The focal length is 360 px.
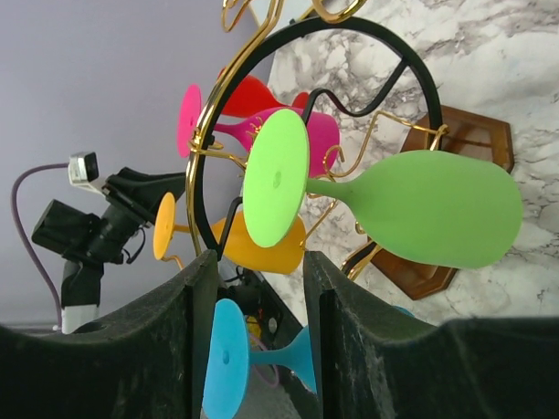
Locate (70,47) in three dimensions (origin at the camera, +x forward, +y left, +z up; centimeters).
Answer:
(70.9, 41.8, 32.3)

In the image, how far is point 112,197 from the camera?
1.801 feet

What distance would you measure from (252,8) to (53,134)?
0.51 metres

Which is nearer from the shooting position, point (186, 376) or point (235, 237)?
point (186, 376)

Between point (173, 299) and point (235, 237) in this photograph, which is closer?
point (173, 299)

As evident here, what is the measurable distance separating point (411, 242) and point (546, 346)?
19.9cm

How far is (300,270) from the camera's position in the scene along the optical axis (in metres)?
0.65

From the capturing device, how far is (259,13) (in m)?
0.78

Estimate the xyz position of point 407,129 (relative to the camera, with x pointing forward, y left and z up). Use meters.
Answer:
(0.471, -0.168, 0.105)

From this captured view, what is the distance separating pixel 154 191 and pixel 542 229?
1.660ft

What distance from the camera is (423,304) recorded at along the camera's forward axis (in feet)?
1.38

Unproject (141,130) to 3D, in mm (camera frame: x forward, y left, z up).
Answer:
(816, 316, 181)

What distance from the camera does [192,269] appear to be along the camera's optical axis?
0.12 metres

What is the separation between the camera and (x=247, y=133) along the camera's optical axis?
1.274 feet

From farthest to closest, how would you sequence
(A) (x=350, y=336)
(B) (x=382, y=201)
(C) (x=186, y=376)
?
(B) (x=382, y=201), (C) (x=186, y=376), (A) (x=350, y=336)

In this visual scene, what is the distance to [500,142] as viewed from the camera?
1.156 feet

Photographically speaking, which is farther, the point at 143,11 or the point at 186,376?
the point at 143,11

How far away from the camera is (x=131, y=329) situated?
0.07 metres

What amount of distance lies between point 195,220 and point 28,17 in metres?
0.66

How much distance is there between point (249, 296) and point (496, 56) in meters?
0.57

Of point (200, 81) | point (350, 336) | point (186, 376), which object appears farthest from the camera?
point (200, 81)

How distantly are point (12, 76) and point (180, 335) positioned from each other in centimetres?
82.6

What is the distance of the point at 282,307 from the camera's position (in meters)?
0.69
